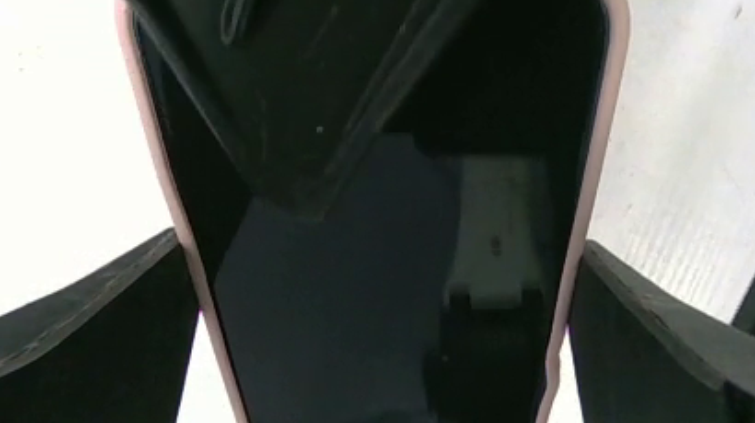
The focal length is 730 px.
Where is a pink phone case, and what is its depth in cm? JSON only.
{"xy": [588, 142], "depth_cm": 12.1}
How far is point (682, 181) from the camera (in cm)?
31.7
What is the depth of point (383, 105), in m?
0.099
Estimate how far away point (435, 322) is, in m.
0.148
